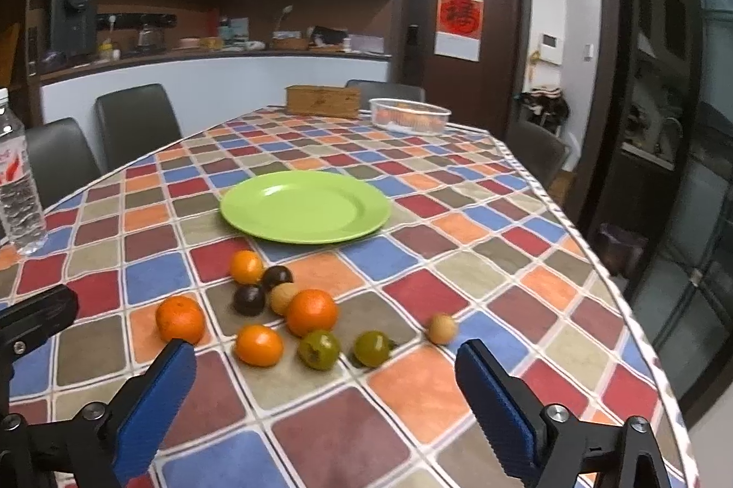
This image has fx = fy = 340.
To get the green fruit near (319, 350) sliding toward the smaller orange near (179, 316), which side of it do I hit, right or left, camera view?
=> right
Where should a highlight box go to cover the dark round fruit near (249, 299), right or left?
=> left
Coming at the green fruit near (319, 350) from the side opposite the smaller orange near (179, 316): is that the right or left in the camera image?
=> right
